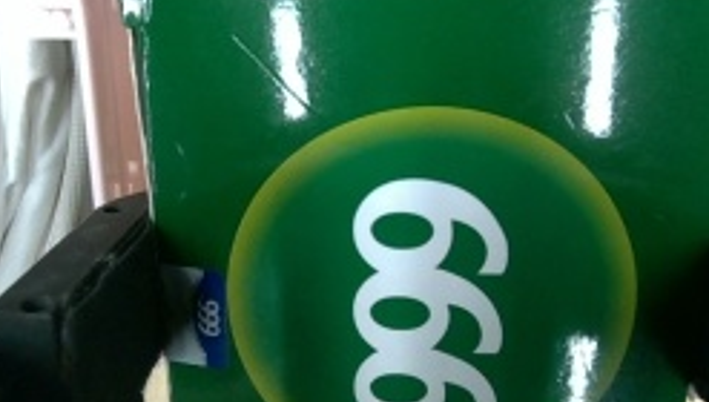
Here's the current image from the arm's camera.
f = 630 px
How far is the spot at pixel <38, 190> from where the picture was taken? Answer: Roughly 0.342 meters
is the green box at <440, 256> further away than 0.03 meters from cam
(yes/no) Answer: Yes
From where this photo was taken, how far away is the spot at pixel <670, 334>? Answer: Roughly 0.082 meters
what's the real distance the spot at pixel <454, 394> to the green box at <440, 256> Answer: Roughly 0.020 meters
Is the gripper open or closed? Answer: Open
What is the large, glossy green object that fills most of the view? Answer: A green box
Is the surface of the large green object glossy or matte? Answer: Glossy
